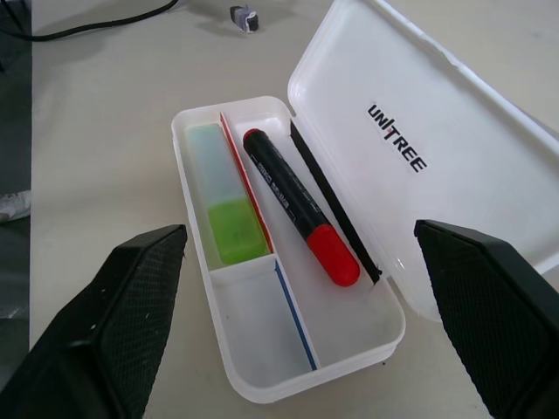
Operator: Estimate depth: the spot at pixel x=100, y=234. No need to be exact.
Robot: ~21 centimeters
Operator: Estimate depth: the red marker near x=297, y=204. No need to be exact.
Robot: ~21 centimeters
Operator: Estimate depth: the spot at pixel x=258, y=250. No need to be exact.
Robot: ~19 centimeters
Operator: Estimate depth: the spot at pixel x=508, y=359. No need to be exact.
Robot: ~6 centimeters
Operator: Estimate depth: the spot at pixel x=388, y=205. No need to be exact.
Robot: ~19 centimeters
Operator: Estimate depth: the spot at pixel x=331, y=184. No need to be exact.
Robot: ~21 centimeters
